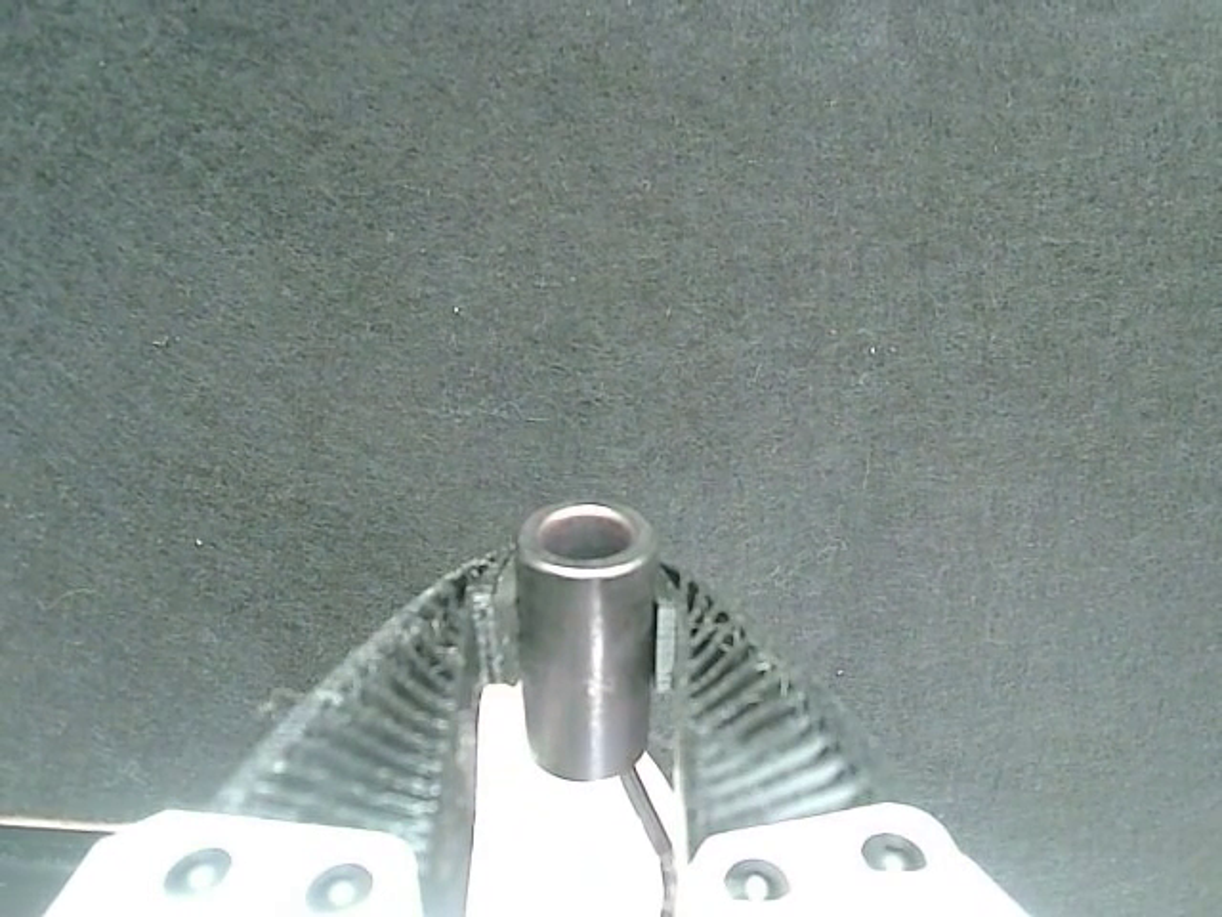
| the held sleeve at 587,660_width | 19 millimeters |
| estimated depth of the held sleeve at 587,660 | 120 millimeters |
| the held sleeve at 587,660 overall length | 41 millimeters |
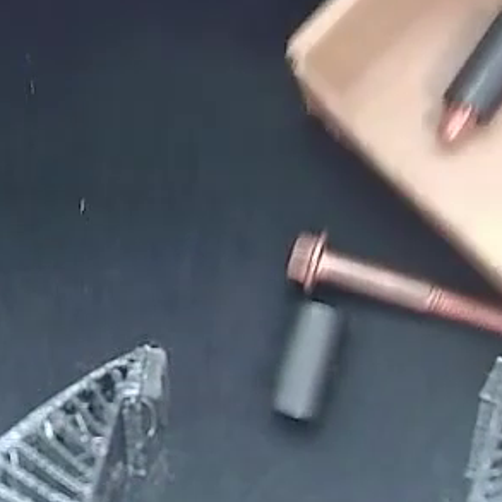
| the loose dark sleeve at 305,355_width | 14 millimeters |
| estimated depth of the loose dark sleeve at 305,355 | 245 millimeters |
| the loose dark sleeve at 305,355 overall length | 38 millimeters |
